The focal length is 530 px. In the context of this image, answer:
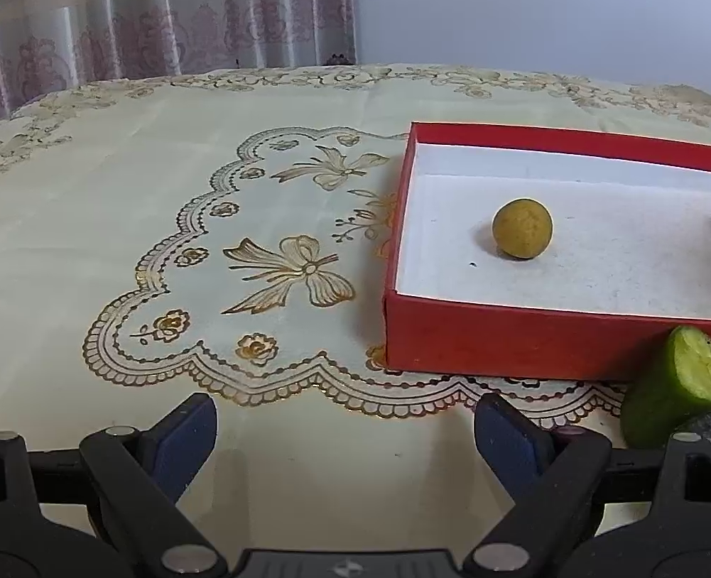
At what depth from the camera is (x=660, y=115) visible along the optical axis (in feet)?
1.509

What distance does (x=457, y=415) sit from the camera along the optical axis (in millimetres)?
180

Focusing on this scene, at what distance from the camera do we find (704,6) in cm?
83.2

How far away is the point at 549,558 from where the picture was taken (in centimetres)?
6.2

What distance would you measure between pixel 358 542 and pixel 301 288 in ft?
0.416

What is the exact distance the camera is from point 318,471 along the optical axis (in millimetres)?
163

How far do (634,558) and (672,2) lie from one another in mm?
1215

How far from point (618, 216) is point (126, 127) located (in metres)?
0.419

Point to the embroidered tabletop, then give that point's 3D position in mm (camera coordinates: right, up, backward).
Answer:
[67, 243], at (-172, 26, -285)

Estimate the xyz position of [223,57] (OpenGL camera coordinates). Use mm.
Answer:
(-261, 459, -963)

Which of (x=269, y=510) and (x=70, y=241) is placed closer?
(x=269, y=510)

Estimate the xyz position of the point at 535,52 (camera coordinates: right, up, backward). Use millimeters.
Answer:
(414, 537, -1080)

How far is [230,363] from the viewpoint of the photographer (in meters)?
0.204

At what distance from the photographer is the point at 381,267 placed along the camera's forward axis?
25.3 cm

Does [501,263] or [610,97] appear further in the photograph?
[610,97]

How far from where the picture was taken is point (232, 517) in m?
0.149

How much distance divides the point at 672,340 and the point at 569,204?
161 millimetres

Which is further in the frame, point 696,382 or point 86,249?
point 86,249
